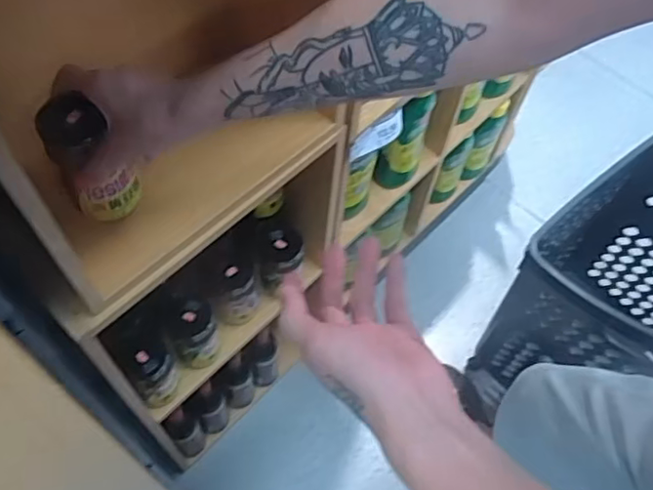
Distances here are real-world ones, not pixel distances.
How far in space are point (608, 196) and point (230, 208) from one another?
2.523 feet

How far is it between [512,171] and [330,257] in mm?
1277

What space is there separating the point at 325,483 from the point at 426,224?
2.059 feet

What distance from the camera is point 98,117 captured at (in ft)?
1.675

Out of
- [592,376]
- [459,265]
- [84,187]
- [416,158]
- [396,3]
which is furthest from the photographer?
[459,265]

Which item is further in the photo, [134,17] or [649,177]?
[649,177]

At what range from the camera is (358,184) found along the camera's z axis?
980 millimetres

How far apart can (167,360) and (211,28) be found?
423mm

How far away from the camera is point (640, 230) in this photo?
3.804 feet

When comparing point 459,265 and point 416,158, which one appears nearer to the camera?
point 416,158

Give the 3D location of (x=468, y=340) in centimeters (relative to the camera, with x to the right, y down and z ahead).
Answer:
(31.9, 21.5, 135.0)

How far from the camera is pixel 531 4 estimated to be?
1.071ft

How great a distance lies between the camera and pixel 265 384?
4.103ft

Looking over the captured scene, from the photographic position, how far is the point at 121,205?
0.584 meters

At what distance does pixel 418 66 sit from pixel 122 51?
410 mm

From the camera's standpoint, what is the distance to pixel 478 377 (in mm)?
1306

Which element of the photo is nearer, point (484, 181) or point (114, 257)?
point (114, 257)

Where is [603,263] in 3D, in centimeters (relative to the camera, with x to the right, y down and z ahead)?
(58.7, 3.8, 127.4)

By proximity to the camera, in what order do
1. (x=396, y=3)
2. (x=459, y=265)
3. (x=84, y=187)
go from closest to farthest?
(x=396, y=3)
(x=84, y=187)
(x=459, y=265)

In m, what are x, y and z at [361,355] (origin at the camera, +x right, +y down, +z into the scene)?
(0.020, 0.063, 0.338)

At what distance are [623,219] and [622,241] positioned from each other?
5.9cm

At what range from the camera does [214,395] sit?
3.557 ft

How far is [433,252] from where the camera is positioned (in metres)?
1.478
